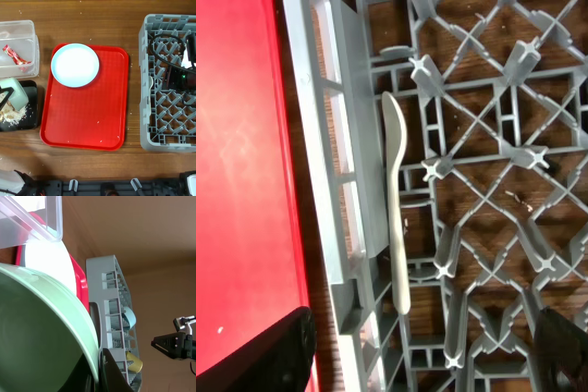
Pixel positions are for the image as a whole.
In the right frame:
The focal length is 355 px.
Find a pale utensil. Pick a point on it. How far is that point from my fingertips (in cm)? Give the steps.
Where the fingertips would meet: pixel (424, 326), depth ≈ 9.5 cm
Pale utensil: pixel (395, 196), depth ≈ 25.5 cm
Ahead = object depth − fingertip depth = 25.5 − 9.5 = 16.0 cm
Right of the fingertips ≈ -2.0 cm
Down from the fingertips ≈ -3.5 cm
Straight-line distance = √(ahead² + right² + down²) = √(16.0² + (-2.0)² + (-3.5)²) = 16.5 cm
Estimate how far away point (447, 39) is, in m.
0.253
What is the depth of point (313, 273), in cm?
30.0
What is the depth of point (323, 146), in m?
0.180
